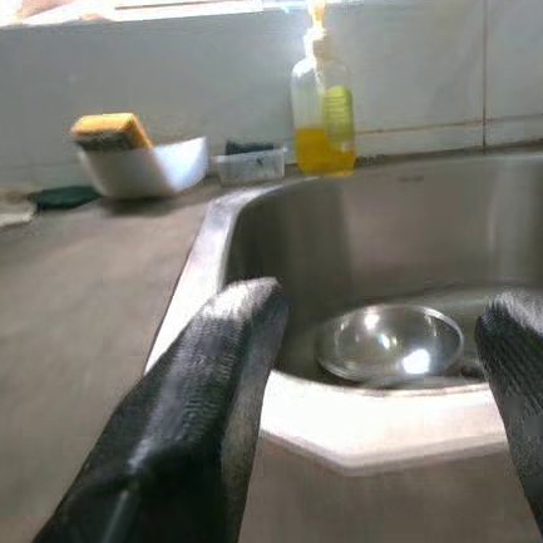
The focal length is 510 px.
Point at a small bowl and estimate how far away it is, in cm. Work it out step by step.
Position in the image: (390, 341)
Edges: (313, 350), (465, 341)
Size in pixels = √((465 − 313)² + (350 − 341)²) = 152 px
Actual size ≈ 15.1 cm
Depth = focal length × actual size / size in pixels = 510 × 15.1 / 152 = 50.7 cm
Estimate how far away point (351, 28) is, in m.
0.624
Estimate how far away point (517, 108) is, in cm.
68.8
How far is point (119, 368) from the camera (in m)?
0.221
